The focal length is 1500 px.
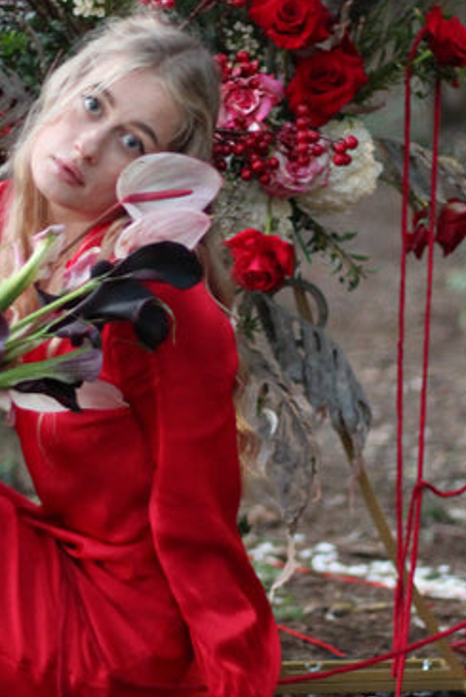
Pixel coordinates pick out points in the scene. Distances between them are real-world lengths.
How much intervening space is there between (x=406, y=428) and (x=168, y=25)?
4.89 m

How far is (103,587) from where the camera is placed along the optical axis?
8.21 feet

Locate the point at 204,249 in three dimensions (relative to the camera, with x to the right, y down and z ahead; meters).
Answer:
(-0.05, -0.18, 2.65)

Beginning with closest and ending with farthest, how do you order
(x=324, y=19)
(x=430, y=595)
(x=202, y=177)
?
1. (x=202, y=177)
2. (x=324, y=19)
3. (x=430, y=595)

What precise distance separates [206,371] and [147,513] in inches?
11.3

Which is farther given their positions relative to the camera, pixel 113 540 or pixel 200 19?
pixel 200 19

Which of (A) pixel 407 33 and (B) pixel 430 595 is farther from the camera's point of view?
(B) pixel 430 595

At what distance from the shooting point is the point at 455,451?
7.06 meters

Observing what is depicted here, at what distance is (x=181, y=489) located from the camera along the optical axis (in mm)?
2370

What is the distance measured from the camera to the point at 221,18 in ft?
10.3

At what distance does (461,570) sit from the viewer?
5118 millimetres

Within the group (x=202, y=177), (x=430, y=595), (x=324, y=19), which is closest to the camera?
(x=202, y=177)

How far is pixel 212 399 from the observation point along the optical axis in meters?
2.38

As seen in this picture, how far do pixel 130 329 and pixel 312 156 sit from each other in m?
0.81

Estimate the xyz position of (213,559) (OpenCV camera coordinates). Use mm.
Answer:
(-31, 332, 2394)

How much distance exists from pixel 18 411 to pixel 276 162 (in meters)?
0.82

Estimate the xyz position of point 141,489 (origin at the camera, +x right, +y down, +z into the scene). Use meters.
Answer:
(-0.15, 0.23, 2.49)

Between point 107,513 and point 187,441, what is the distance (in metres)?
0.23

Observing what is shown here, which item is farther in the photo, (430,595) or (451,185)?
(430,595)

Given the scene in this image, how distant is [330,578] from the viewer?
484 centimetres

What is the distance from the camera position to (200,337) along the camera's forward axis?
7.76 feet

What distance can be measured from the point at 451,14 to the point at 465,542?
2.71 meters

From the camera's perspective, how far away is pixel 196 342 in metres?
2.36
